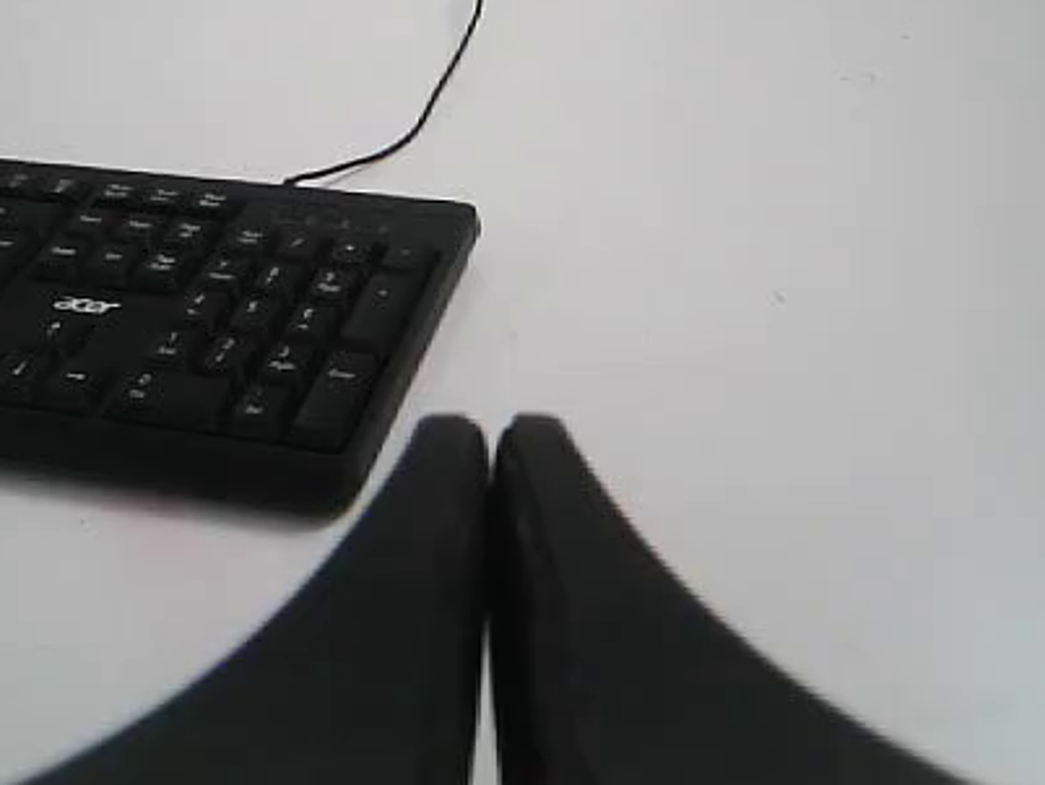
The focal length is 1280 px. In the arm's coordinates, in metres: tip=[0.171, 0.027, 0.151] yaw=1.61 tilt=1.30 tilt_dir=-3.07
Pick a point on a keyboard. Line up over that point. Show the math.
Keyboard: pixel (37, 308)
Where the gripper would land: below the image
Gap right in the image ≈ -0.156 m
Gap up in the image ≈ 0.244 m
Image right, in the arm's axes = (cos(yaw), sin(yaw)) = (cos(1.61), sin(1.61)) = (-0.039, 0.999)
Image up, in the arm's axes = (-sin(yaw), cos(yaw)) = (-0.999, -0.039)
Move = gap right · image right + gap up · image up = -0.156 · (-0.039, 0.999) + 0.244 · (-0.999, -0.039) = (-0.238, -0.165) m
Goal = tip + move = (0.171, 0.027) + (-0.238, -0.165) = (-0.067, -0.138) m
Distance to move = √((-0.238)² + (-0.165)²) = 0.290 m
Lined up before moving (within 0.02 m)? 0.290 ≥ 0.02, so no
